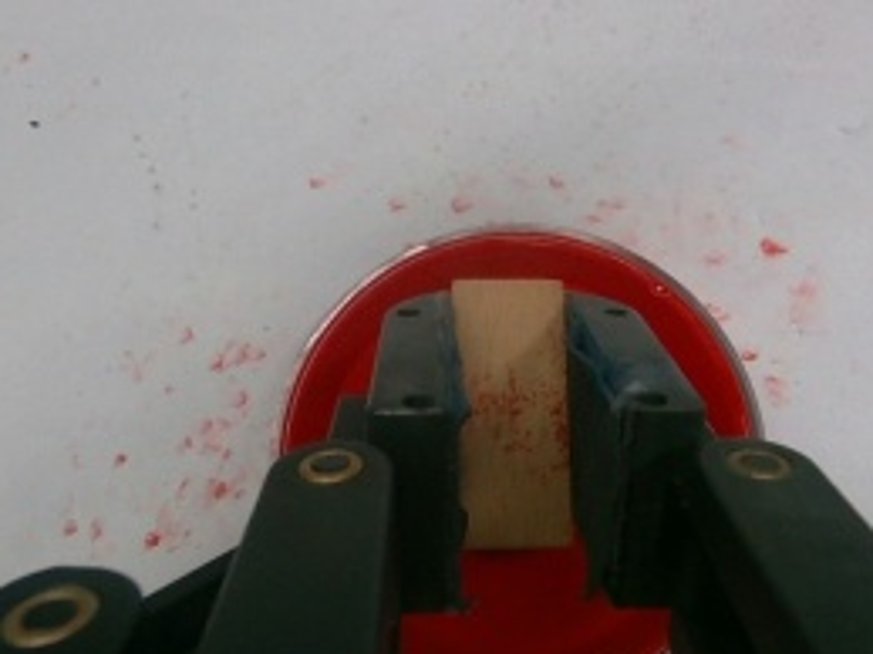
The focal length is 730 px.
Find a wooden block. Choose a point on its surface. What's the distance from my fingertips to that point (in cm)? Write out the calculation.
Where the fingertips would meet: pixel (501, 373), depth ~ 10.8 cm
Wooden block: pixel (514, 497), depth ~ 10.1 cm
Ahead = object depth - fingertip depth = 10.1 - 10.8 = -0.7 cm
Right of the fingertips ~ 0.1 cm
Down from the fingertips ~ 1.7 cm
Distance = sqrt(ahead**2 + right**2 + down**2) = sqrt((-0.7)**2 + 0.1**2 + 1.7**2) = 1.8 cm
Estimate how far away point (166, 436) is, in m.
0.136
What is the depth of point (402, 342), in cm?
9.5
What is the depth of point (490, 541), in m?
0.100
